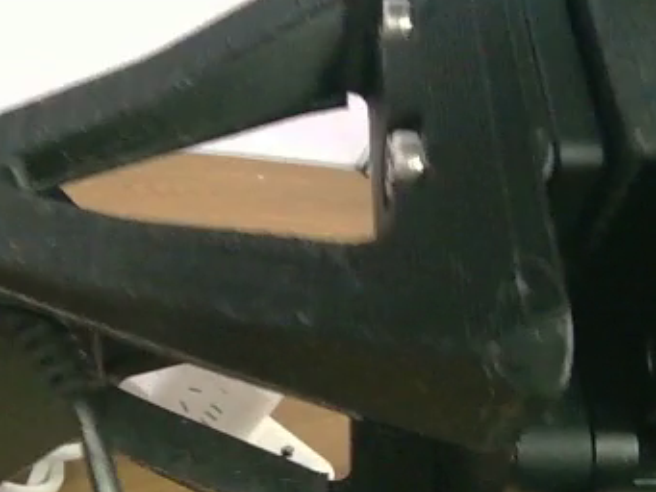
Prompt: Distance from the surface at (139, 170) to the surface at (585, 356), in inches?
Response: I'd say 23.5 inches.

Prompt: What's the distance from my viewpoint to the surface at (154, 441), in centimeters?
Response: I'd estimate 12.9 centimeters.

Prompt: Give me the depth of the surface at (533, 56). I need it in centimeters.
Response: Somewhere near 8.2 centimeters.

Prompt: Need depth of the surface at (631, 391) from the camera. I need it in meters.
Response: It's 0.093 meters away.

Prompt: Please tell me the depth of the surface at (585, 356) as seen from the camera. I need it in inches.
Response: It's roughly 3.7 inches from the lens.

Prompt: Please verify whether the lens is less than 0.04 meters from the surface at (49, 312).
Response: no

